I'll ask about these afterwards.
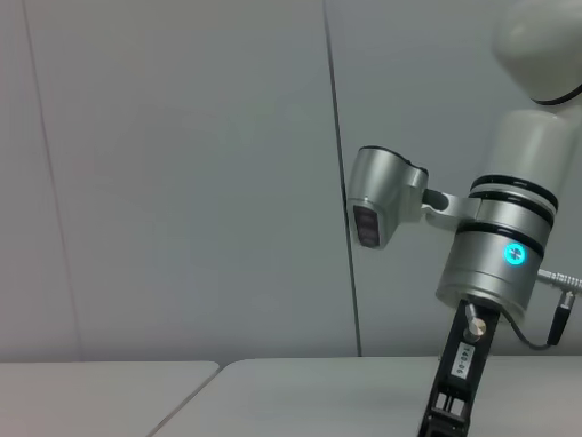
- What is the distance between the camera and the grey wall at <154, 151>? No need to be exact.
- 83 cm
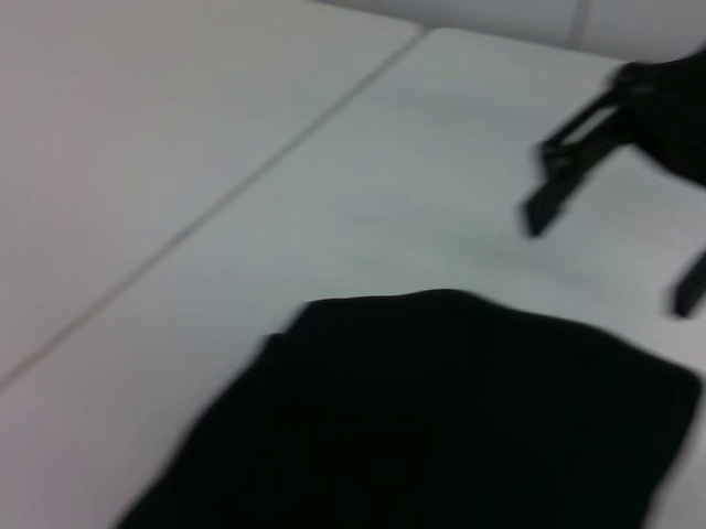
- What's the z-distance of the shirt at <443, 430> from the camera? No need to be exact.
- 32 cm
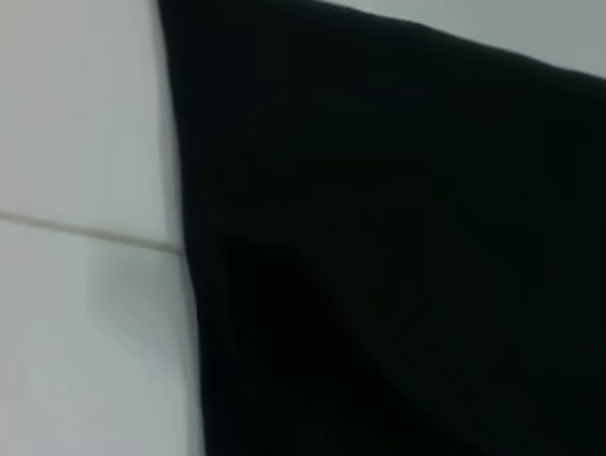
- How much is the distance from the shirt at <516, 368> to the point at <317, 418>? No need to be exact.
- 8 cm
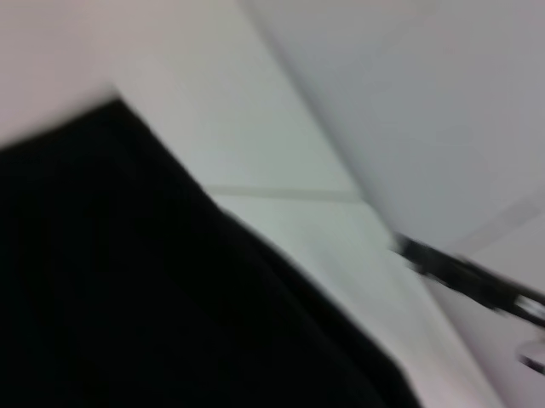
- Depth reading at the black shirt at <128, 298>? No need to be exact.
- 35 cm
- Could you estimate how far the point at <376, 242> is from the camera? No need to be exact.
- 76 cm
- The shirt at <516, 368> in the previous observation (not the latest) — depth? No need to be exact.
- 33 cm
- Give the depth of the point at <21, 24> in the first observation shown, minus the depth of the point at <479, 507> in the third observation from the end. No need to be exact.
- 55 cm
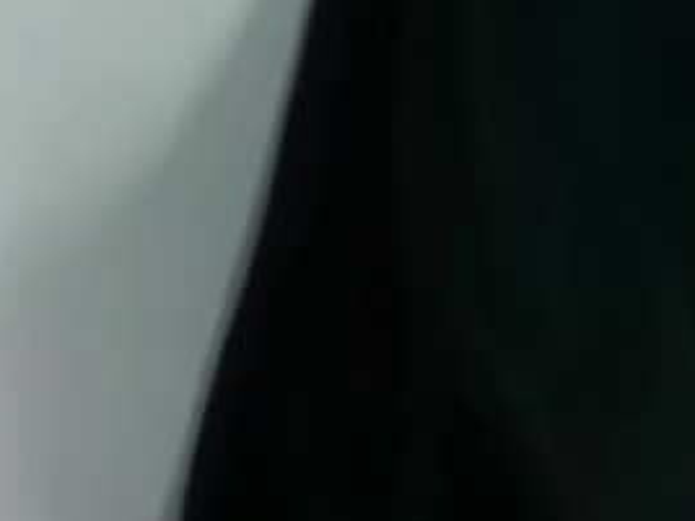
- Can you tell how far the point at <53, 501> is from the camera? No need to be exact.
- 19 cm
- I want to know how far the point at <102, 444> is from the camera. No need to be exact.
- 19 cm
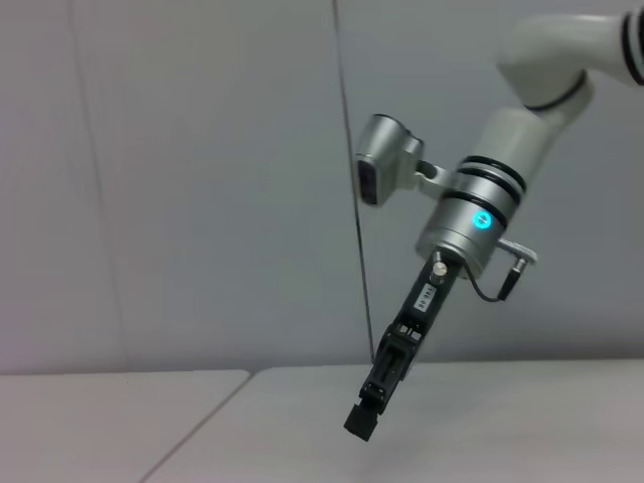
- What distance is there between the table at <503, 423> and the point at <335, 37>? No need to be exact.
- 48 cm
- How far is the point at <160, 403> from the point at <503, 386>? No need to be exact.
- 41 cm
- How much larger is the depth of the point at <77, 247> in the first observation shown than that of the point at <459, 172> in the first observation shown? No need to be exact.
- 13 cm
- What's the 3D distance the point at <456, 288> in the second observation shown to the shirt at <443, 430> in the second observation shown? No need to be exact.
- 12 cm
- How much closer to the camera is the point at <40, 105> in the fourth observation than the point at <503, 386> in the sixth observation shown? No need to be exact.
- 27 cm
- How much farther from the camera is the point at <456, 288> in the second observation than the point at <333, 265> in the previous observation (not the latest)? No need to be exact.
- 21 cm
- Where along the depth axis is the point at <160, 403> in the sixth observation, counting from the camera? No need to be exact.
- 76 cm
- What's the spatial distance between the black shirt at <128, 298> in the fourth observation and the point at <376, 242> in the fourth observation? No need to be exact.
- 48 cm
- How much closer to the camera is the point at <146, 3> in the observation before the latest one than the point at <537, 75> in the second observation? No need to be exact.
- 47 cm
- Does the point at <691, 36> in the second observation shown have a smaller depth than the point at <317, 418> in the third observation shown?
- no
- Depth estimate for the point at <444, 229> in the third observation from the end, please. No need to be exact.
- 84 cm
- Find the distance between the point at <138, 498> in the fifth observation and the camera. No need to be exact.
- 20 cm
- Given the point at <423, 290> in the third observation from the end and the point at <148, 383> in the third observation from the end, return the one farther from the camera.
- the point at <423, 290> in the third observation from the end
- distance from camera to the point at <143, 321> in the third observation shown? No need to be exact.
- 29 cm
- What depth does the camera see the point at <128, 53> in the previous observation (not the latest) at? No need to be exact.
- 21 cm
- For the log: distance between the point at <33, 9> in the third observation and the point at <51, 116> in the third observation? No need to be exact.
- 6 cm
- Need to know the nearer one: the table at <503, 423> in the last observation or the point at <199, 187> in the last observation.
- the table at <503, 423> in the last observation
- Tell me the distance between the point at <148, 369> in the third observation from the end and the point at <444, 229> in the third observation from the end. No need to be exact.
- 63 cm
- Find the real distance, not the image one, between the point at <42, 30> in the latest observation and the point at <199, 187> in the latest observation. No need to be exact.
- 31 cm
